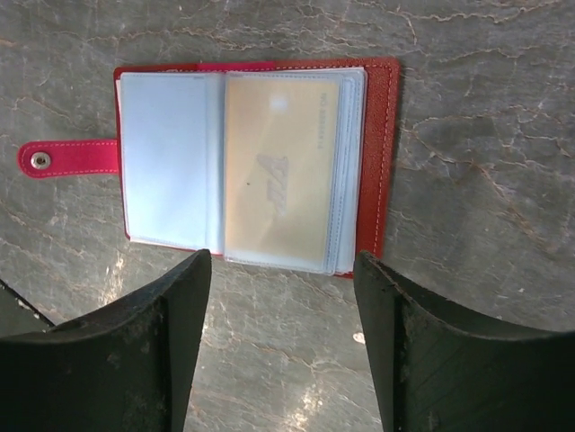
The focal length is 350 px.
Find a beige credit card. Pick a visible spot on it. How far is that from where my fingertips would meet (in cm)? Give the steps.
Where the fingertips would meet: pixel (280, 259), depth ~ 14.9 cm
Beige credit card: pixel (282, 117), depth ~ 16.7 cm
Forward = object depth - fingertip depth = 16.7 - 14.9 = 1.8 cm
Right of the fingertips ~ 0.1 cm
Down from the fingertips ~ -6.5 cm
Total distance = sqrt(forward**2 + right**2 + down**2) = sqrt(1.8**2 + 0.1**2 + (-6.5)**2) = 6.7 cm
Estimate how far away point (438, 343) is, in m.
0.070
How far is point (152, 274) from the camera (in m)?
0.231
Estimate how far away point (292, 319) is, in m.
0.201
